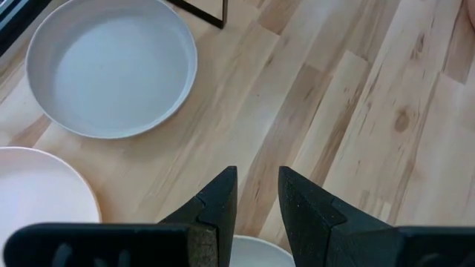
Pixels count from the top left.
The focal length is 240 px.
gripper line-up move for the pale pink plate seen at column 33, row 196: 23 cm to the left, 9 cm down
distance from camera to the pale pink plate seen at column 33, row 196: 25 cm
